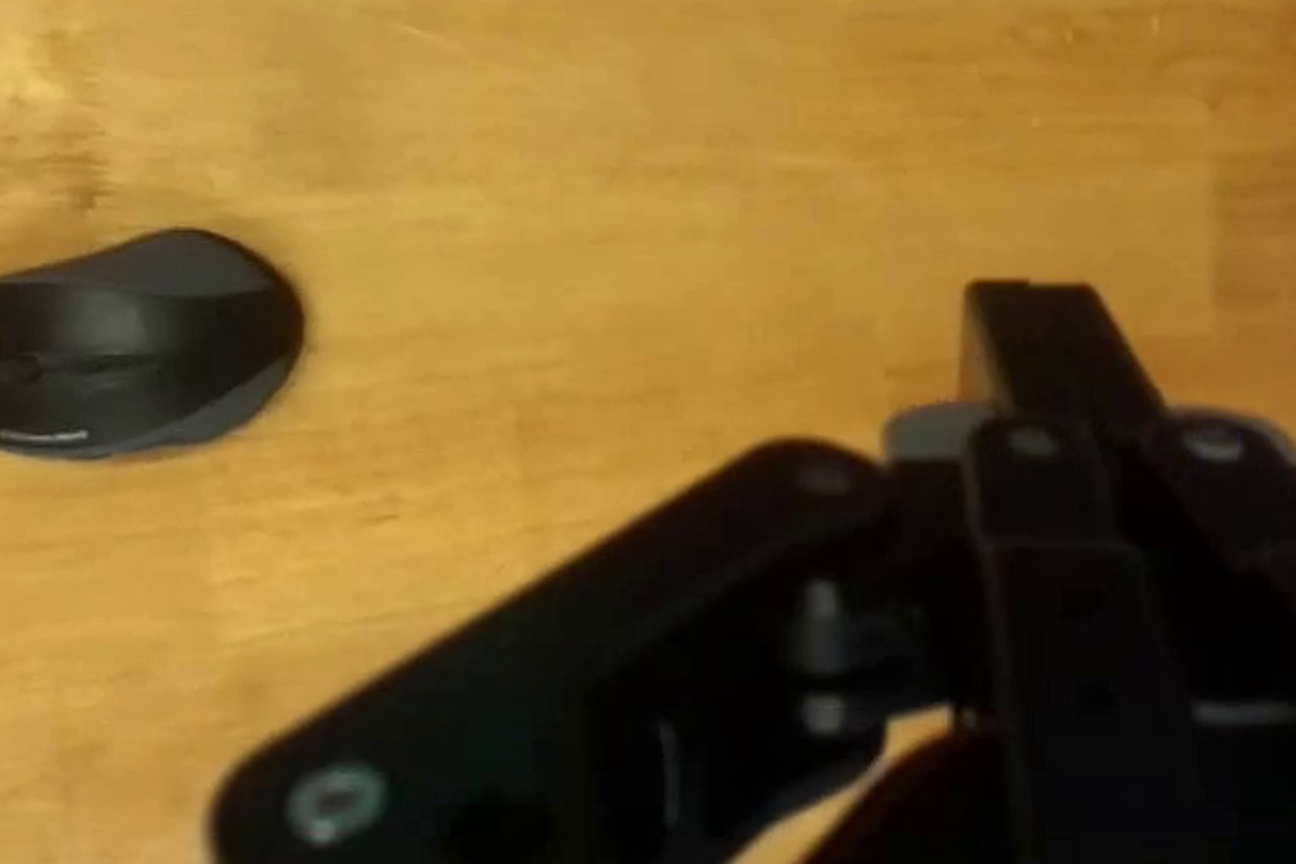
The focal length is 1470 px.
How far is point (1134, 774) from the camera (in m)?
0.080
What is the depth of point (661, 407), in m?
0.547
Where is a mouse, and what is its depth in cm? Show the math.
Location: (123, 345)
Endpoints: (104, 249), (161, 450)
Apparent size = sqrt((161 - 104)^2 + (450 - 249)^2) = 209 px
Real size ≈ 6.5 cm
Depth = focal length * real size / apparent size = 1470 * 6.5 / 209 = 45.7 cm
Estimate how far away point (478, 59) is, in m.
0.513
